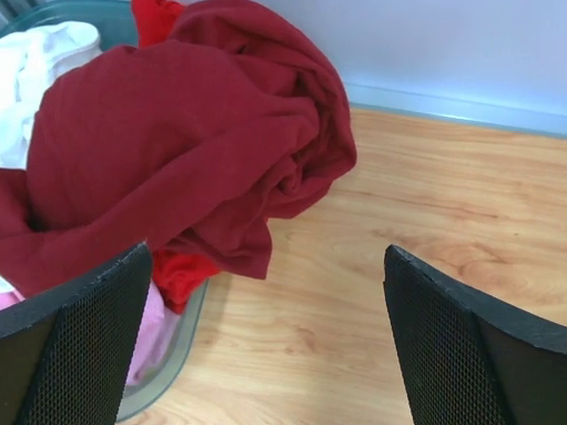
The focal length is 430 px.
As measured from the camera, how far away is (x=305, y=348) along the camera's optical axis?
0.394 m

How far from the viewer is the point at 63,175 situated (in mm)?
291

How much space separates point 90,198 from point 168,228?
6.2 cm

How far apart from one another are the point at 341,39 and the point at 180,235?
0.794 ft

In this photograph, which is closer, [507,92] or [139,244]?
[139,244]

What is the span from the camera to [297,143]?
292 mm

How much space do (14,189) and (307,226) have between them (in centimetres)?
25.0

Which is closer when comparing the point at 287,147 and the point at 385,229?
the point at 287,147

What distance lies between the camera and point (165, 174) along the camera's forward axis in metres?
0.262

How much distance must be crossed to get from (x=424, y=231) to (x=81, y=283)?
1.204 feet

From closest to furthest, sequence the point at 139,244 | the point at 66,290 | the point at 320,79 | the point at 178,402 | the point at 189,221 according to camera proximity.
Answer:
the point at 66,290 → the point at 139,244 → the point at 189,221 → the point at 320,79 → the point at 178,402

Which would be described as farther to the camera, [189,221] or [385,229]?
[385,229]

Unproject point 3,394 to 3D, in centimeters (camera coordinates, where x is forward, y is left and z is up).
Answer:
(6.7, 4.4, -2.9)

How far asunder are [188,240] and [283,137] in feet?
0.318

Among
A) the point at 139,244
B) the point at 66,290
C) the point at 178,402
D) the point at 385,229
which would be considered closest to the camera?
the point at 66,290

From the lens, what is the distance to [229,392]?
1.259 ft

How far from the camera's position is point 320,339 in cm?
39.6

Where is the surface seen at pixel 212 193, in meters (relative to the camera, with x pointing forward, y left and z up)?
(0.268, 0.044, 0.012)

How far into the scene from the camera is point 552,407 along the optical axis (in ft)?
0.209

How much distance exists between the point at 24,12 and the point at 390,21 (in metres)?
0.348

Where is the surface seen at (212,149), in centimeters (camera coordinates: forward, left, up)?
(26.3, 4.4, 3.9)

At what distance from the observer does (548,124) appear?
45.2 centimetres

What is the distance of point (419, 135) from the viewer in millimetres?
449
